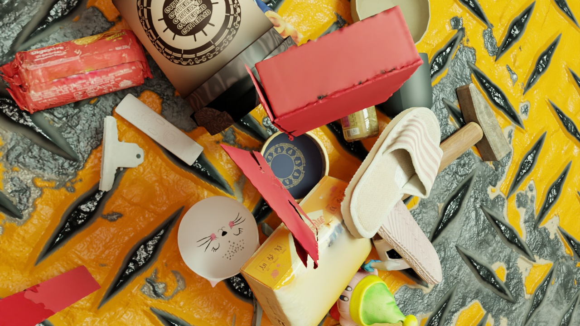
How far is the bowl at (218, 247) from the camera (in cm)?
59.8
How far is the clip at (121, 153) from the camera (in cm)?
56.9
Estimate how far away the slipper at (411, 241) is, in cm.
70.1
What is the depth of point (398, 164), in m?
0.584
